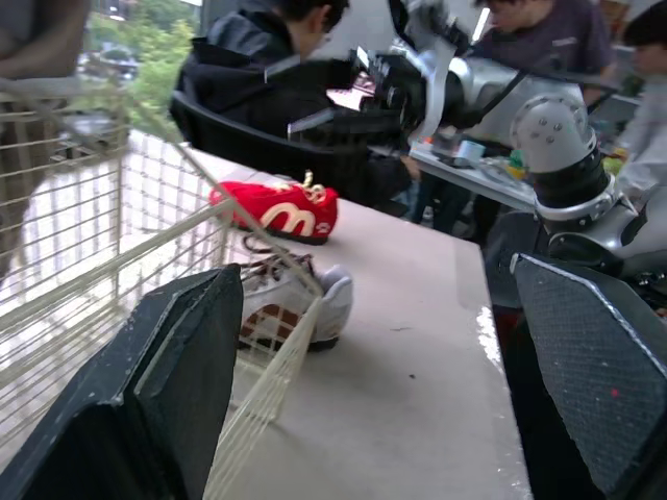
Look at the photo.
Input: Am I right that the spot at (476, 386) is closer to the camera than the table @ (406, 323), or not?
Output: yep
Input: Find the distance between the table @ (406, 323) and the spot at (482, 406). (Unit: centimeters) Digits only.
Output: 11
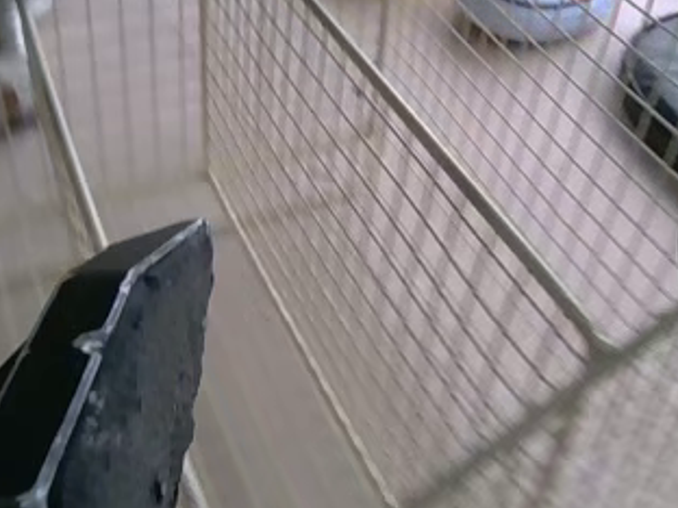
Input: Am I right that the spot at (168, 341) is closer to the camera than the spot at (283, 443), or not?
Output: yep
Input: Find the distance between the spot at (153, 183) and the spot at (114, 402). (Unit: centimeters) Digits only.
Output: 35
